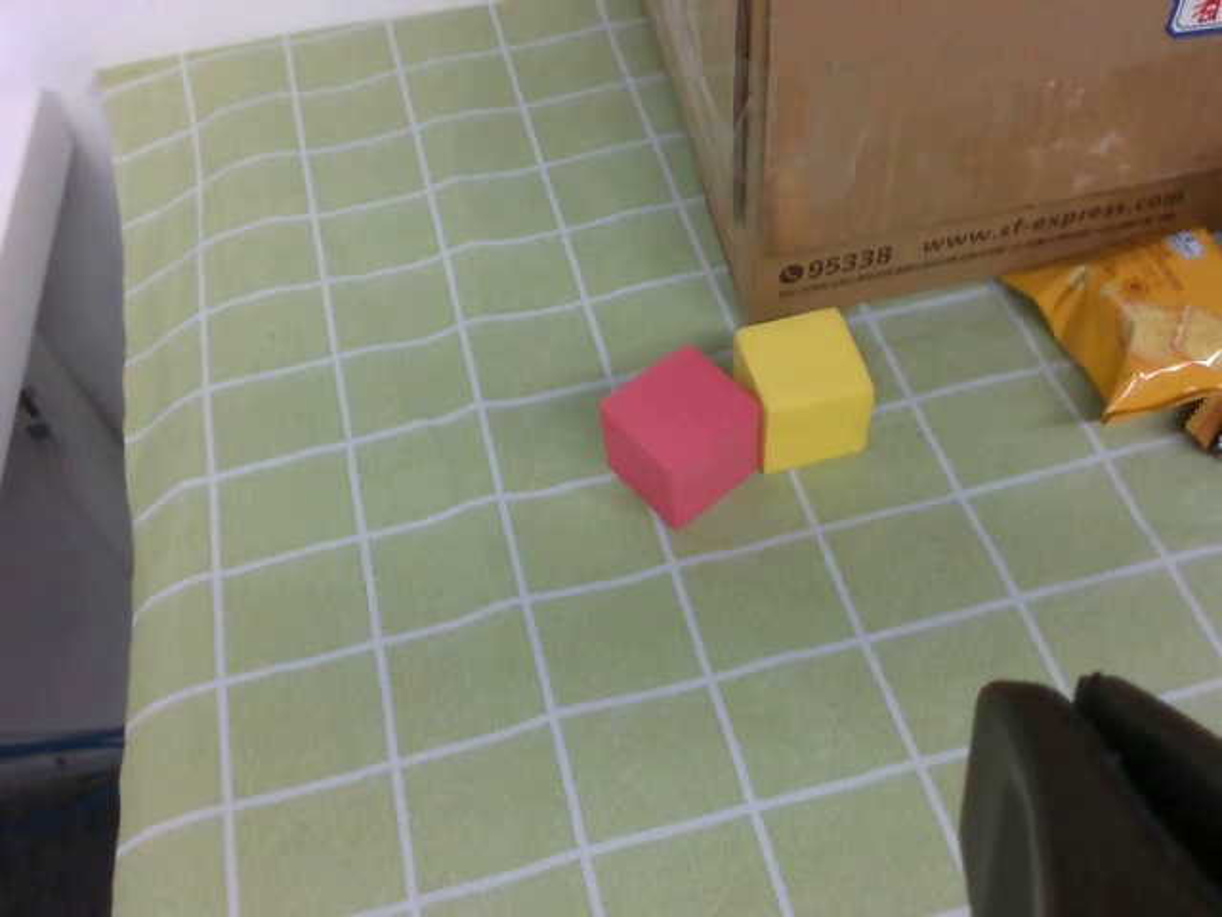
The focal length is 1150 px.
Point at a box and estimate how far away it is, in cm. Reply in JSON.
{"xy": [892, 148], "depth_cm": 37.3}
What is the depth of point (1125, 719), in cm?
10.0
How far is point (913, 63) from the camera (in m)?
0.346
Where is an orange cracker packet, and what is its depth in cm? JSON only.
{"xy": [1135, 314], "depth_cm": 39.5}
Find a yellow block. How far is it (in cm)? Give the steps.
Location: (799, 363)
Endpoints: (788, 320), (823, 459)
Size in pixels = √((823 - 788)² + (459 - 320)²) = 143 px
Physical size ≈ 5.0 cm
Distance = focal length × physical size / size in pixels = 1150 × 5.0 / 143 = 40.2 cm
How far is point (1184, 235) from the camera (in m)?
0.415
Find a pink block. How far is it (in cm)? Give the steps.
Location: (680, 428)
Endpoints: (624, 478), (741, 389)
Size in pixels = √((741 - 624)² + (478 - 389)²) = 147 px
Physical size ≈ 5.2 cm
Distance = focal length × physical size / size in pixels = 1150 × 5.2 / 147 = 40.7 cm
